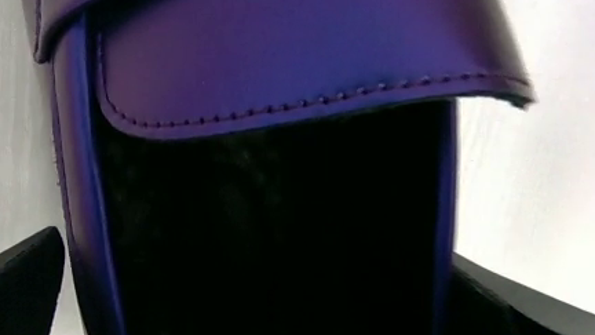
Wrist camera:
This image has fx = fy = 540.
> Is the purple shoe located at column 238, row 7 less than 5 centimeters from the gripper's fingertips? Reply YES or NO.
NO
